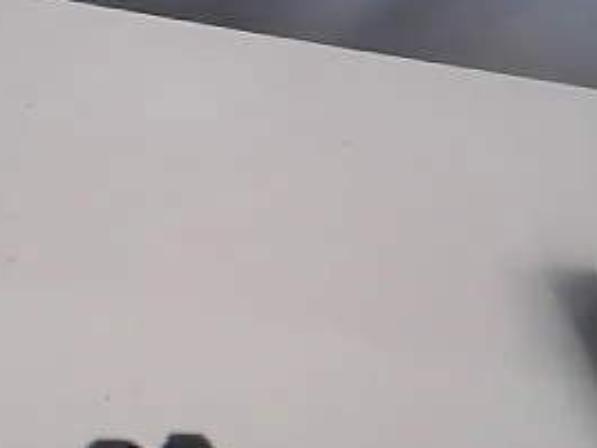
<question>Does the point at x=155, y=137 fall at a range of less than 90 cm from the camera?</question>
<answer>yes</answer>
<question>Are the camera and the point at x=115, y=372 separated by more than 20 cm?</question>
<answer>yes</answer>
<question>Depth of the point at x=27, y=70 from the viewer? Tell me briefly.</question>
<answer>59.4 cm from the camera.</answer>
